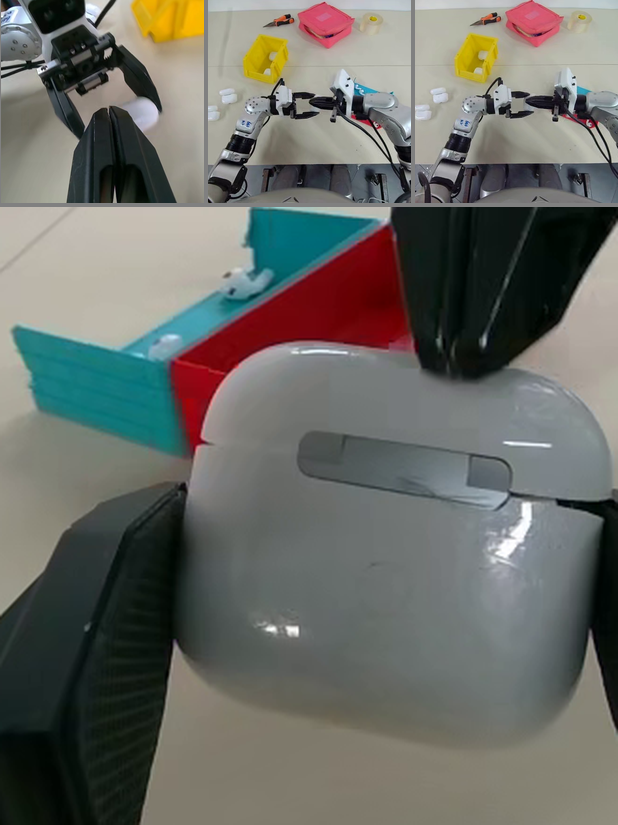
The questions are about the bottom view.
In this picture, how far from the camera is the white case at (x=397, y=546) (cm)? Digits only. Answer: 8.4
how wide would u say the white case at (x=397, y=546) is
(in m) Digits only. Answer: 0.050
